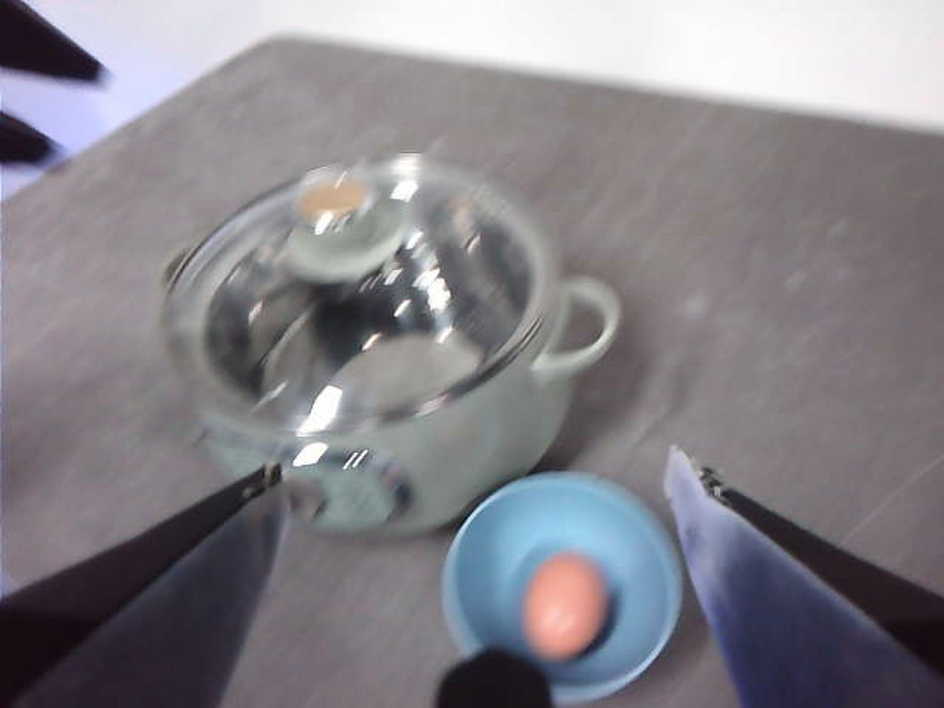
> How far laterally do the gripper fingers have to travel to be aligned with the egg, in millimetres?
right: 44 mm
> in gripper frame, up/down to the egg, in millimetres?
down: 182 mm
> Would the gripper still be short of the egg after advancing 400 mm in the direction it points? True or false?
false
